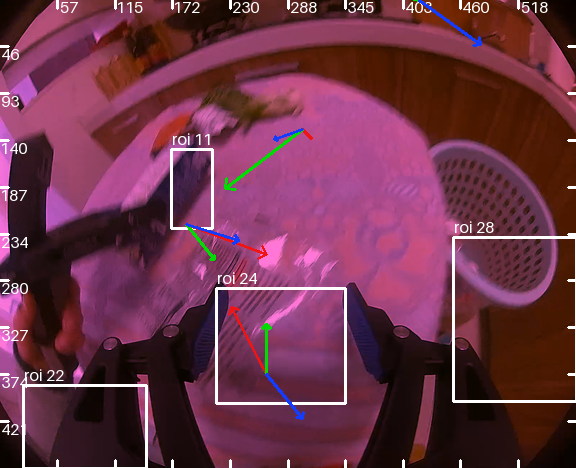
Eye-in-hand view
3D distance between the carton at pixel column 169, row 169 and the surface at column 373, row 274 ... 19.5 cm
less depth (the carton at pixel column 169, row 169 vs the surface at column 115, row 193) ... the carton at pixel column 169, row 169
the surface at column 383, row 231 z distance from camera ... 16.5 cm
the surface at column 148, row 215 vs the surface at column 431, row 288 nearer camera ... the surface at column 431, row 288
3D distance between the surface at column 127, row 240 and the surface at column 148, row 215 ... 3.1 cm
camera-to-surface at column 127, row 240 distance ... 15.8 cm
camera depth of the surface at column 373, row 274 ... 15.1 cm
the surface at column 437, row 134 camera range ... 44.0 cm
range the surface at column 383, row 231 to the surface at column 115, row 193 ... 39.9 cm
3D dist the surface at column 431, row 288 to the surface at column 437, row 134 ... 51.8 cm
